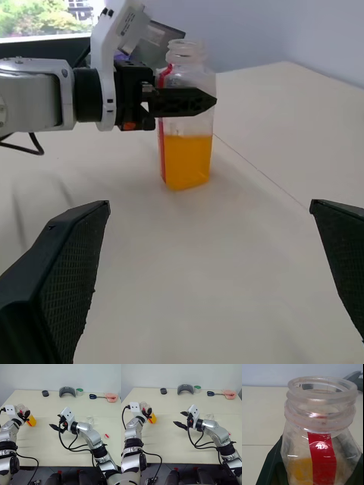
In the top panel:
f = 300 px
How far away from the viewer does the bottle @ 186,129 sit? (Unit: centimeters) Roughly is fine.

30 cm or so.

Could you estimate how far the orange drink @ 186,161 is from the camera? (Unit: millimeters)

It's about 330 mm away.

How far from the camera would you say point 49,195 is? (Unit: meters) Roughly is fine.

Point 49,195 sits about 0.34 m away.

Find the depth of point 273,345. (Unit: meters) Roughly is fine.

Around 0.21 m.

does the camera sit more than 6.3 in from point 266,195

Yes.

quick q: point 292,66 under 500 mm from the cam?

No.

